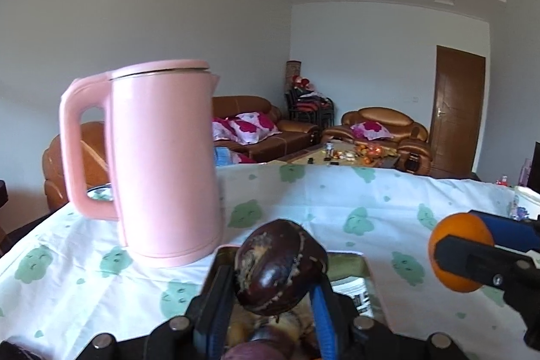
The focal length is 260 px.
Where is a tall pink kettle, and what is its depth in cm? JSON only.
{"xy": [164, 163], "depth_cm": 25.1}
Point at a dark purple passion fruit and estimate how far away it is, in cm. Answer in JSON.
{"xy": [279, 268], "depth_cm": 9.7}
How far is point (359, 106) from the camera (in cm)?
398.6
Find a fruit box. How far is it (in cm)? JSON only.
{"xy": [354, 268], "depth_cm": 25.3}
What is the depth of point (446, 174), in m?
3.495
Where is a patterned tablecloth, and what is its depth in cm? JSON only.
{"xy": [365, 223], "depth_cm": 39.7}
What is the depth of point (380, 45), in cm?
343.6
